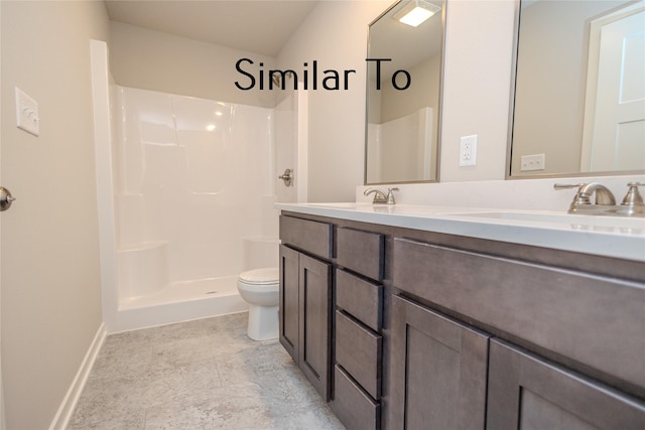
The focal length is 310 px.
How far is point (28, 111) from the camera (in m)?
0.964
